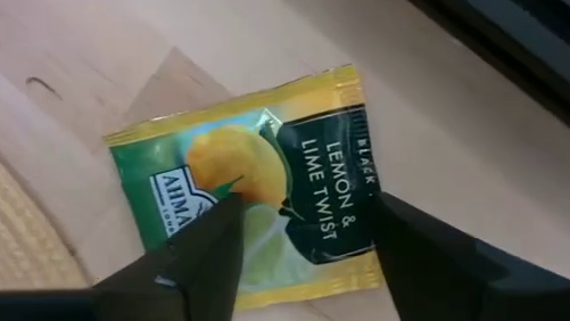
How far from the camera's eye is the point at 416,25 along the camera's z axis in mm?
86

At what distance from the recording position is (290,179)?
0.092 meters

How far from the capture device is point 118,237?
101mm

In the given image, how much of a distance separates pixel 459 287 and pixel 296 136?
47mm

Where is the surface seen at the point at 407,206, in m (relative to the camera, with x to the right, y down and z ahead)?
(0.030, 0.011, 0.092)

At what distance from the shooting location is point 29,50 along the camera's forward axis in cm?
9.6

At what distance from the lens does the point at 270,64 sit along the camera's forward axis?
0.090 meters

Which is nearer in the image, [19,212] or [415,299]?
[415,299]

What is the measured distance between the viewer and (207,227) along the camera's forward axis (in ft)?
0.264

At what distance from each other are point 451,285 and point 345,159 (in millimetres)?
35

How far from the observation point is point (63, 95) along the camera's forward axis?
97 mm

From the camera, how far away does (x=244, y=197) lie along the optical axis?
0.094 meters

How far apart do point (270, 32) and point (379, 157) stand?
0.133 feet

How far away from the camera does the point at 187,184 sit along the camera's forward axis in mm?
95

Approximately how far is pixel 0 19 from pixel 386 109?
103 mm

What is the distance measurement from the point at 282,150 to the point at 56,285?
3.00 inches

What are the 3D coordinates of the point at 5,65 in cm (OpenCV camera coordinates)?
(-7.5, -2.6, 9.7)

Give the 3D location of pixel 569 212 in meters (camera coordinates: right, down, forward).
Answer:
(0.068, 0.012, 0.089)

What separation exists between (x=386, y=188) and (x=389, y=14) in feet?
0.136
